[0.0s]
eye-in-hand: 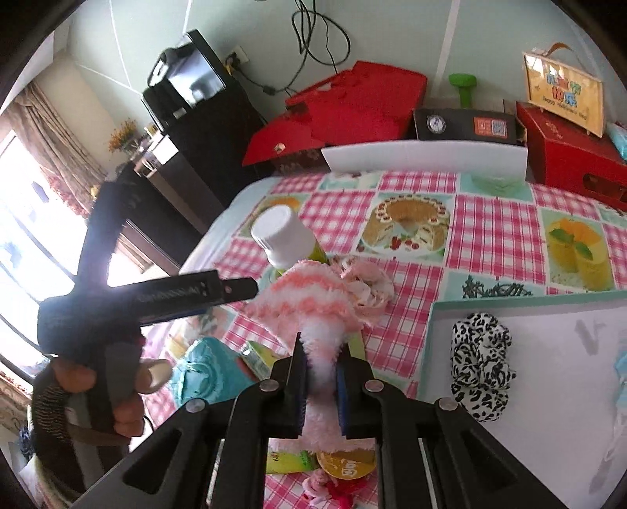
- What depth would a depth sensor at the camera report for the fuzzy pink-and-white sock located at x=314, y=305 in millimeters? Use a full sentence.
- The depth of the fuzzy pink-and-white sock located at x=314, y=305 is 107 mm.
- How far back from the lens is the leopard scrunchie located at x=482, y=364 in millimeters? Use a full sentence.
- The leopard scrunchie located at x=482, y=364 appears at a camera distance of 134 mm.
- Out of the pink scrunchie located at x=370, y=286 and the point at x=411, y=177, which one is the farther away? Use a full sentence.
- Ranking the pink scrunchie located at x=370, y=286 and the point at x=411, y=177 by depth, the farther comes out as the point at x=411, y=177.
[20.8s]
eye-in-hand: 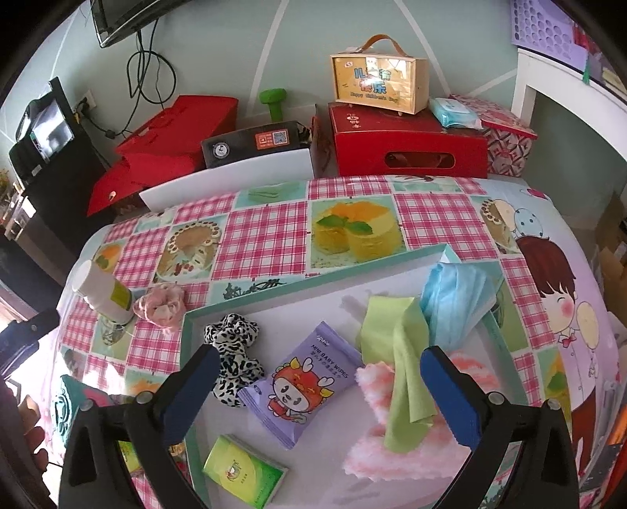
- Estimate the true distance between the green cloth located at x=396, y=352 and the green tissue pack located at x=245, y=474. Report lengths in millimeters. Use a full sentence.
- A string stretched from the green cloth located at x=396, y=352 to the green tissue pack located at x=245, y=474 would measure 156 mm.
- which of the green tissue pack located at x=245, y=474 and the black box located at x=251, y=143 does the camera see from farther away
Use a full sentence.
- Depth comparison of the green tissue pack located at x=245, y=474 and the black box located at x=251, y=143: the farther is the black box.
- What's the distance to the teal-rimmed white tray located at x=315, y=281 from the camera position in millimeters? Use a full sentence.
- The teal-rimmed white tray located at x=315, y=281 is at a depth of 234 mm.
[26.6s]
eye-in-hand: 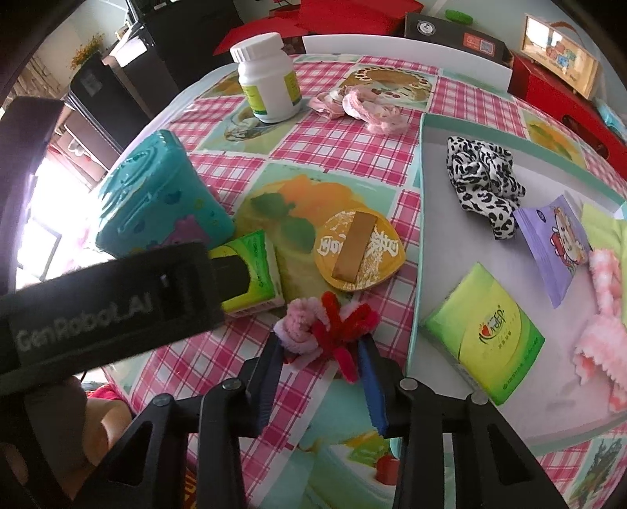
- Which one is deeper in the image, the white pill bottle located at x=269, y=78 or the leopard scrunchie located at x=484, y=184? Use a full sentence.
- Of the leopard scrunchie located at x=484, y=184 and the white pill bottle located at x=269, y=78, the one sitting further away is the white pill bottle.
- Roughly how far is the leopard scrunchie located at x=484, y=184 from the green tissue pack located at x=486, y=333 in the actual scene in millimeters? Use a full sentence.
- The leopard scrunchie located at x=484, y=184 and the green tissue pack located at x=486, y=333 are 93 mm apart.
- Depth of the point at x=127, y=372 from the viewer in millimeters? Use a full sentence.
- Looking through the camera, the point at x=127, y=372 is about 145 mm away.
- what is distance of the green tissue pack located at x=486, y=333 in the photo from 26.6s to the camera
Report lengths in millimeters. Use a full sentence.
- The distance between the lens and the green tissue pack located at x=486, y=333 in the photo from 26.6s is 93 mm.
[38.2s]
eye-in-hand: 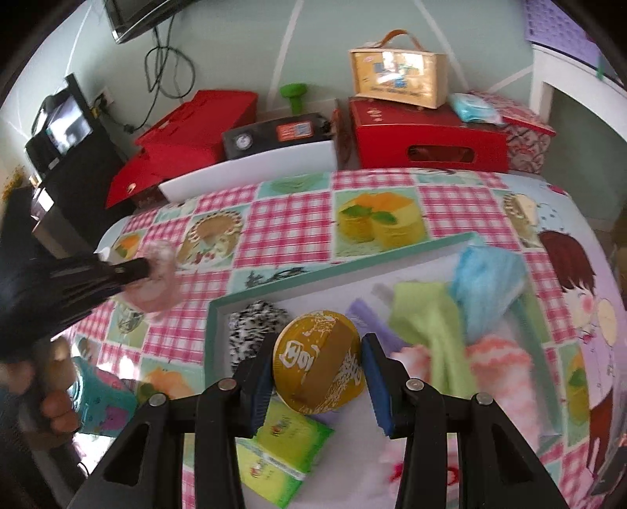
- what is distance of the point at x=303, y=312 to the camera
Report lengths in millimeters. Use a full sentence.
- The distance from the camera to the point at x=303, y=312 comes out to 236 mm.
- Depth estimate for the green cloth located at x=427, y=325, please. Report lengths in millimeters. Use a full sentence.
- In this image, the depth of the green cloth located at x=427, y=325 is roughly 156 mm.
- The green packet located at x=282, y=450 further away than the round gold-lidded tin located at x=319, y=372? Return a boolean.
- True
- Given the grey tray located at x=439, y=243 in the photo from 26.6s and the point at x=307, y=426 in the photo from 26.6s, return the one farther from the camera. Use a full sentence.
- Depth comparison of the grey tray located at x=439, y=243 in the photo from 26.6s and the point at x=307, y=426 in the photo from 26.6s: the farther is the grey tray located at x=439, y=243 in the photo from 26.6s.
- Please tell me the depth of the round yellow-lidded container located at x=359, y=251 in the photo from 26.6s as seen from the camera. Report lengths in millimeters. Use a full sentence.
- In camera coordinates, the round yellow-lidded container located at x=359, y=251 in the photo from 26.6s has a depth of 131 mm.
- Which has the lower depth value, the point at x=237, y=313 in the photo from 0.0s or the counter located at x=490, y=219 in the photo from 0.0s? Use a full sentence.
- Of the point at x=237, y=313 in the photo from 0.0s and the counter located at x=490, y=219 in the photo from 0.0s, the shallower in depth is the counter located at x=490, y=219 in the photo from 0.0s.
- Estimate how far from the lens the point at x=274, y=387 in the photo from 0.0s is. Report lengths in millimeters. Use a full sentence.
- The distance between the lens and the point at x=274, y=387 in the photo from 0.0s is 76 mm.
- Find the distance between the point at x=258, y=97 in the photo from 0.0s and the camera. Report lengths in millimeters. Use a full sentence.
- The point at x=258, y=97 in the photo from 0.0s sits 693 mm from the camera.
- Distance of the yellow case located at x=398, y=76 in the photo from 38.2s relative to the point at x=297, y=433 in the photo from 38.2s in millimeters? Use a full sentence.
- Going straight from the point at x=297, y=433 in the photo from 38.2s to the yellow case located at x=398, y=76 in the photo from 38.2s covers 604 mm.
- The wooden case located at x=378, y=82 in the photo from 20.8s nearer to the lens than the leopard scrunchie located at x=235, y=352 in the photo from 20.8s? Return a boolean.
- False
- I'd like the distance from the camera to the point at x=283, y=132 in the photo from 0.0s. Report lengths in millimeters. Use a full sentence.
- The picture puts the point at x=283, y=132 in the photo from 0.0s at a depth of 570 mm.
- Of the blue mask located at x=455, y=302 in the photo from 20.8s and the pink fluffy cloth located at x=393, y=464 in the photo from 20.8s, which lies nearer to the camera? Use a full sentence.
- Comparing the blue mask located at x=455, y=302 in the photo from 20.8s and the pink fluffy cloth located at x=393, y=464 in the photo from 20.8s, the smaller distance from the camera belongs to the pink fluffy cloth.
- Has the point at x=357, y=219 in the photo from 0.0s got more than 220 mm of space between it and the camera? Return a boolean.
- True
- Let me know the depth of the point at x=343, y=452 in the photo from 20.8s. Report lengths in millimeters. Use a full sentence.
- The camera is separated from the point at x=343, y=452 in the photo from 20.8s by 162 mm.
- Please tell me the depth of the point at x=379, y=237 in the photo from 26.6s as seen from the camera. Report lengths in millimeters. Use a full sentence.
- The depth at the point at x=379, y=237 in the photo from 26.6s is 132 mm.
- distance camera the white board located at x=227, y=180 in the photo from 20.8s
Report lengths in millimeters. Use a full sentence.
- From where the picture was taken, the white board located at x=227, y=180 in the photo from 20.8s is about 410 mm away.
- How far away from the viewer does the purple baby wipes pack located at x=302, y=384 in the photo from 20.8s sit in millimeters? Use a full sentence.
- The purple baby wipes pack located at x=302, y=384 in the photo from 20.8s lies at roughly 175 mm from the camera.
